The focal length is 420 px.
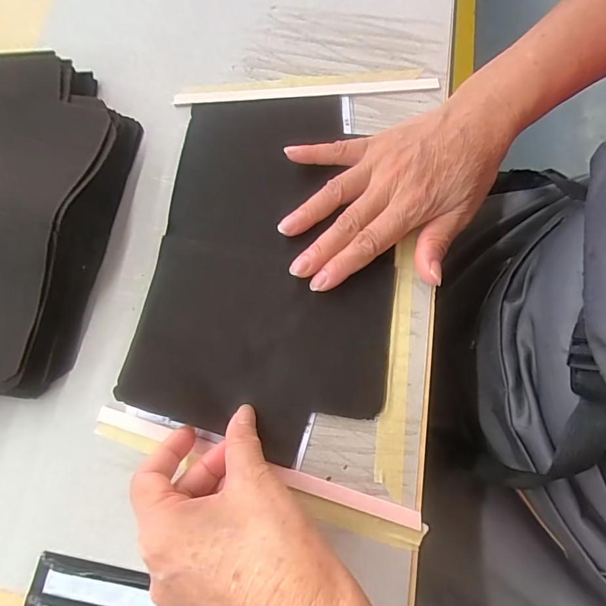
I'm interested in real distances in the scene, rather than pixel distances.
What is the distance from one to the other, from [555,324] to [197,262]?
0.836 feet

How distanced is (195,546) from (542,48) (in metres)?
0.37

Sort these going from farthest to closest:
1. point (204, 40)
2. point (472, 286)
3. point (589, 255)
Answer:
point (472, 286), point (204, 40), point (589, 255)

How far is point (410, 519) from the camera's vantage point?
258 mm

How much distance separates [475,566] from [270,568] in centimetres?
25.3

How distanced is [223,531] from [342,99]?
320mm

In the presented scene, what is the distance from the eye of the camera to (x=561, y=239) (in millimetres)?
320

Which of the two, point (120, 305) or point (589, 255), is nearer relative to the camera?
point (589, 255)

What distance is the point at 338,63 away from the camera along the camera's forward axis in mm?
361

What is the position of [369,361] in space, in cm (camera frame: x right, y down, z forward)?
(4.5, 4.0, 28.5)

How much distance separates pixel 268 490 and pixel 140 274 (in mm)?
186

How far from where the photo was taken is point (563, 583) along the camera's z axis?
31.0cm

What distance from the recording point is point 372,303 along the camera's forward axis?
296mm

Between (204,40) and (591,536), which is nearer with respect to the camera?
(591,536)

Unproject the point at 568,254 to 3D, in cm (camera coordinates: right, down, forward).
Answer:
(19.2, -3.5, 30.6)

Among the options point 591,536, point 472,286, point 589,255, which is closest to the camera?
point 589,255

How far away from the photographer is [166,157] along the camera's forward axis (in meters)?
0.34

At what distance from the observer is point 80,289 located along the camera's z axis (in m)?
0.30

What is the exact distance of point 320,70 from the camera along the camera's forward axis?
14.21 inches

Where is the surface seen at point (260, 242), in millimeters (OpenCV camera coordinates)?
(-32, -45, 314)

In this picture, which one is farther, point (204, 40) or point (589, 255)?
point (204, 40)

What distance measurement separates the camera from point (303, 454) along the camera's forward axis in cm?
27.3

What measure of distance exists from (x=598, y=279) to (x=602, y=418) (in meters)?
0.09
